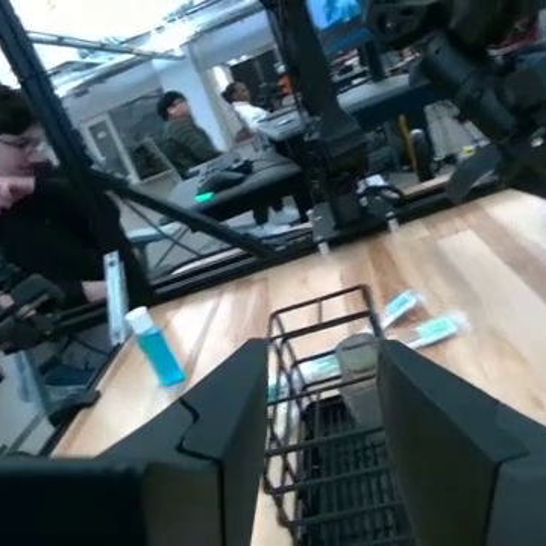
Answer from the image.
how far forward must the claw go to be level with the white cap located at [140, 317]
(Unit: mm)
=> 369
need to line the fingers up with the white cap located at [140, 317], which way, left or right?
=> left
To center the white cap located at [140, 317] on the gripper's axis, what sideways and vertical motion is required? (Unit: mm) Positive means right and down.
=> -154, 166
